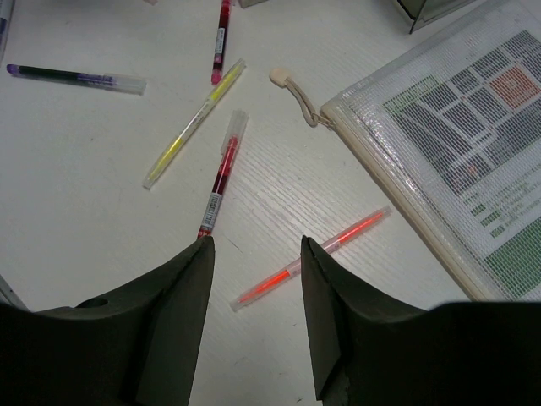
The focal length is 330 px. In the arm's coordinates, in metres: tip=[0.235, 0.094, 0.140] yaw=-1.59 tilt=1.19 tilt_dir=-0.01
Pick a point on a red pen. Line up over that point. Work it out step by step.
Red pen: pixel (239, 118)
Spot straight below the gripper: (266, 274)
Gap right in the picture ~ -0.026 m
Gap up in the picture ~ 0.142 m
Picture right, in the arm's axes = (cos(yaw), sin(yaw)) = (cos(-1.59), sin(-1.59)) = (-0.019, -1.000)
Picture up, in the arm's axes = (-sin(yaw), cos(yaw)) = (1.000, -0.019)
Move = gap right * picture right + gap up * picture up = -0.026 * (-0.019, -1.000) + 0.142 * (1.000, -0.019) = (0.142, 0.023) m
Goal = tip + move = (0.235, 0.094) + (0.142, 0.023) = (0.377, 0.117) m
Length of the move = sqrt(0.142**2 + 0.023**2) = 0.144 m
Lined up before the move (within 0.02 m)? 0.144 >= 0.02, so no
